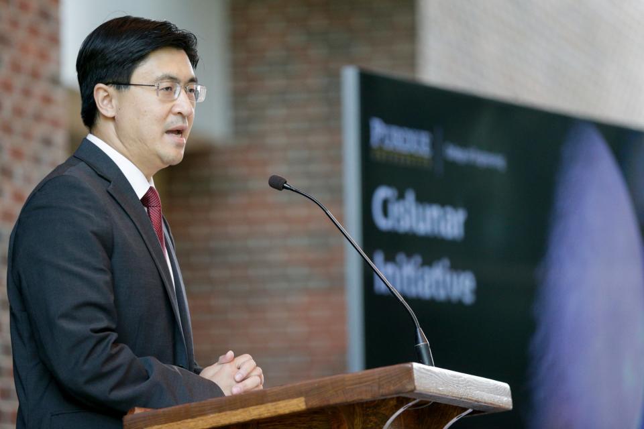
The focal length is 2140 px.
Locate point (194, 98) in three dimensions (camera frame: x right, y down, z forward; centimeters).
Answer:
(-30, -28, 511)

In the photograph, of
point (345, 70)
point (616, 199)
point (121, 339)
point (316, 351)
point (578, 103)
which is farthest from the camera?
point (578, 103)

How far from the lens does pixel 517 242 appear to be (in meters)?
9.89

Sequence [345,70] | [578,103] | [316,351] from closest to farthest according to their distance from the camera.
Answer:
[345,70], [316,351], [578,103]

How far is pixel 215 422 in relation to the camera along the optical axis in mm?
3947

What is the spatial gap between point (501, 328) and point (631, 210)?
1.46m

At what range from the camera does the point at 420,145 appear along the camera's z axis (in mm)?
9242

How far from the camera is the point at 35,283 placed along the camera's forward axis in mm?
4277

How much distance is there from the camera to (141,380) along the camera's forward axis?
14.1 feet

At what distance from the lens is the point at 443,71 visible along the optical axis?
14437mm

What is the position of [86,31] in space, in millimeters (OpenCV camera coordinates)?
(-1288, -1002, 11734)

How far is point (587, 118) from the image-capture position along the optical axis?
1073cm

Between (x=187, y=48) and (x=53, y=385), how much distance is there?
1.06 meters

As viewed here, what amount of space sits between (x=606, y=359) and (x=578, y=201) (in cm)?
80

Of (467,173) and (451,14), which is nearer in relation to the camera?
(467,173)

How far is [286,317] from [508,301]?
14.2 feet

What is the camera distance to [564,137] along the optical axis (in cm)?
1046

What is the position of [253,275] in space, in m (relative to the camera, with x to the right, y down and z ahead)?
(-0.45, 0.40, 14.08)

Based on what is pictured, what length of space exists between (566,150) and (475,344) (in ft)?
4.85

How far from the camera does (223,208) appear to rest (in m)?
14.4

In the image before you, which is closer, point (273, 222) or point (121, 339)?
point (121, 339)

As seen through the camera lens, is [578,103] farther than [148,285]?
Yes

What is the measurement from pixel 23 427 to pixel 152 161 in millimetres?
771
